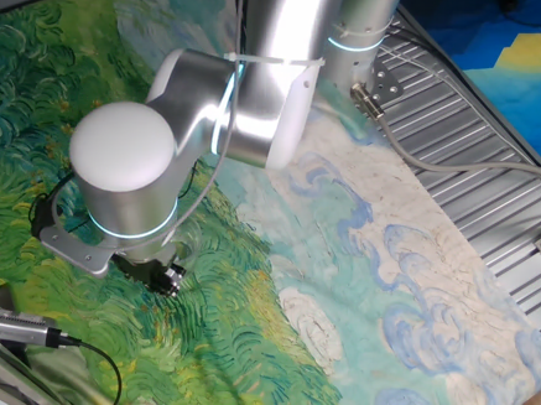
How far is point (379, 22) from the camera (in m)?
1.025
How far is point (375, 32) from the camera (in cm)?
104.8
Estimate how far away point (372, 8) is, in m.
0.987
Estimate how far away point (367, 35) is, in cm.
104.7
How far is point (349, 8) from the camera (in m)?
1.004
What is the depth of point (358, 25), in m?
1.026
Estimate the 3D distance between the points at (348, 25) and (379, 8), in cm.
6.5
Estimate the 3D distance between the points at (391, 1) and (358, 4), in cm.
5.8
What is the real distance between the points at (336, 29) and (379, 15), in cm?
8.4
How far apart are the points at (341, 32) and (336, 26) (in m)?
0.015
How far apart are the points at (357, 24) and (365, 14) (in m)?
0.027
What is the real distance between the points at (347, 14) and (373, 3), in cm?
5.3
